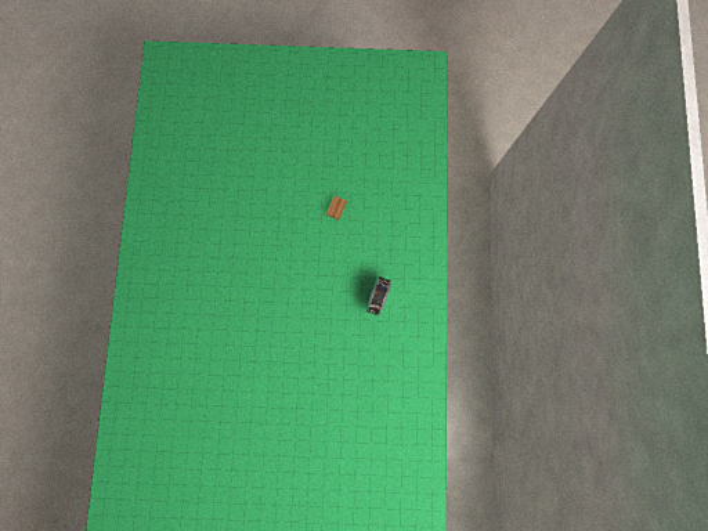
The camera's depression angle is 80°.
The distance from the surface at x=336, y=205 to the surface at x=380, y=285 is 23 cm.
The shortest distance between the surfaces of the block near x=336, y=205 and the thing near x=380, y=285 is 17 cm.
